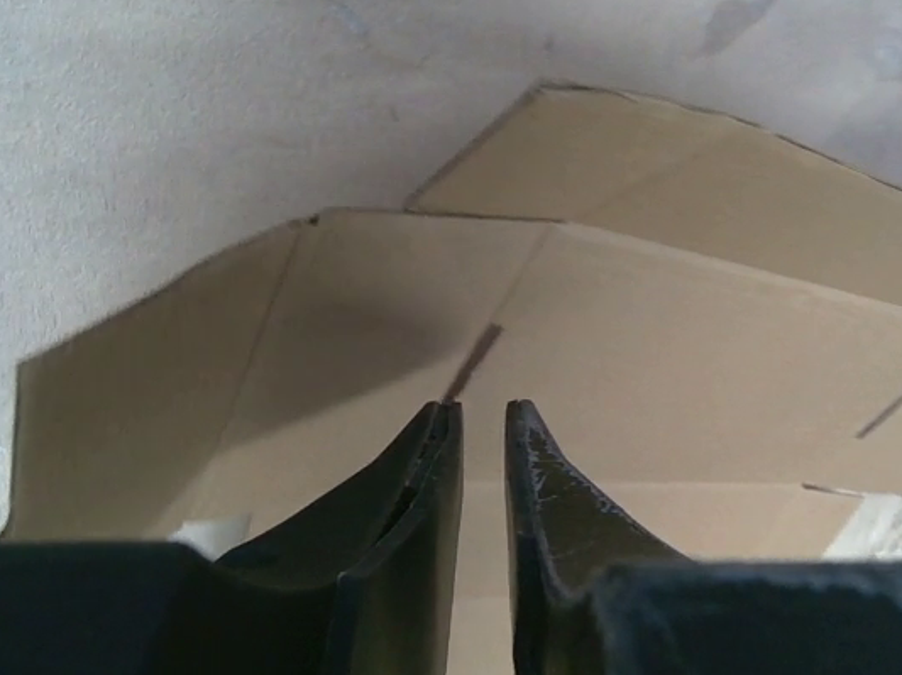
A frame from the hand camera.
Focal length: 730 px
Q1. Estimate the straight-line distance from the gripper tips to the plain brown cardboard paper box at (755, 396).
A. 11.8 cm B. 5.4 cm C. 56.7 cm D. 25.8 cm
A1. A

